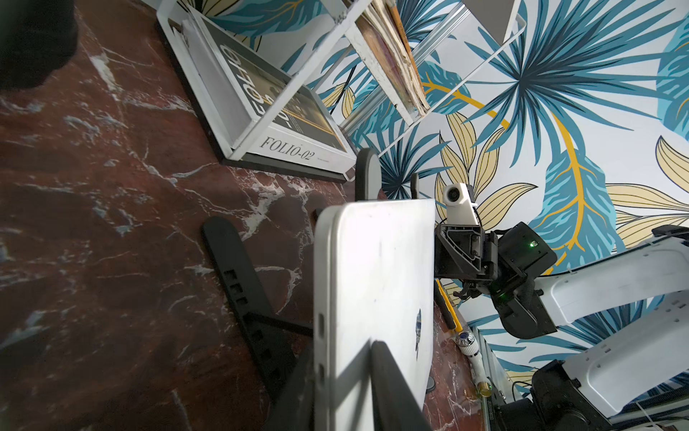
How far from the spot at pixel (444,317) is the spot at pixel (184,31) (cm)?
63.6 centimeters

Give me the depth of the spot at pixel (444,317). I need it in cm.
53.3 centimeters

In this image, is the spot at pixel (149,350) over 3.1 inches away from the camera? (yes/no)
Yes

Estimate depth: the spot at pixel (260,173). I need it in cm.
29.4 centimeters

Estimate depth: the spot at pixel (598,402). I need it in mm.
346 millimeters

